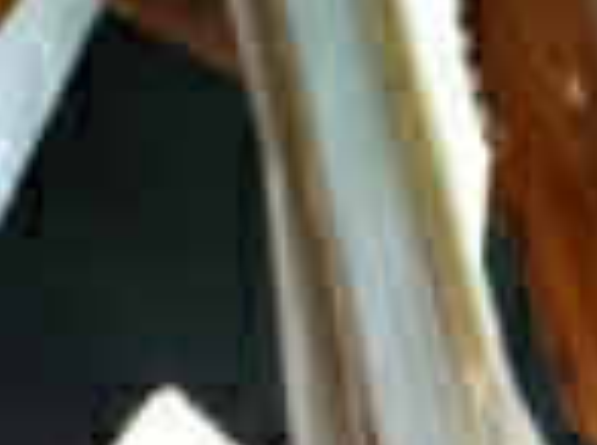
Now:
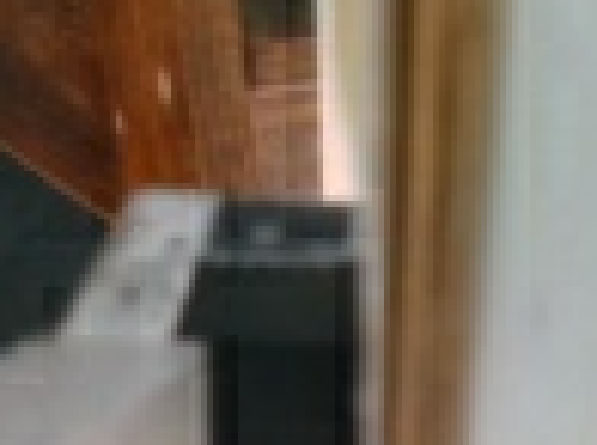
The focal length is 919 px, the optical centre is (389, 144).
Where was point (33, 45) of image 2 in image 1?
hidden
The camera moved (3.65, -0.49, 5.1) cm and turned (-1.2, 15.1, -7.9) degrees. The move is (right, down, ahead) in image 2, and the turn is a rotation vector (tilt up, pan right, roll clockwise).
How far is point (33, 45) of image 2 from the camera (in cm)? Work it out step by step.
Same point in image 1: hidden, so can't triangulate
Depth ≈ 32.2 cm
